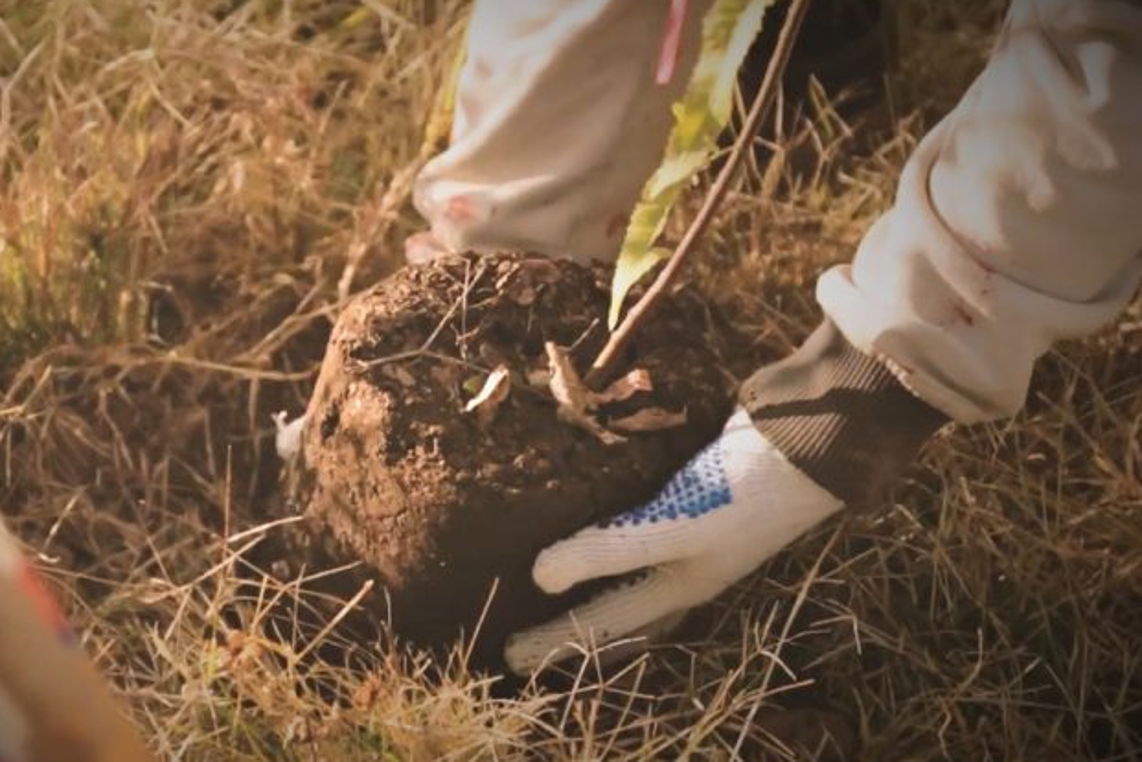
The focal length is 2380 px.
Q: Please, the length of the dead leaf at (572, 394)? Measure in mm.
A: around 56 millimeters
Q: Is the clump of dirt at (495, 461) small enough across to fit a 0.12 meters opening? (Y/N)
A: N
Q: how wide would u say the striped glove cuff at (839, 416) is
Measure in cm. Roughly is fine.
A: around 8 centimeters
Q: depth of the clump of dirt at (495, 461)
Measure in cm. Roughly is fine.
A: around 112 centimeters
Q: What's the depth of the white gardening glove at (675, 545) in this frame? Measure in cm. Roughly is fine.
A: around 113 centimeters
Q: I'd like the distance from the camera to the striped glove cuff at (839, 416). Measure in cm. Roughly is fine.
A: around 111 centimeters
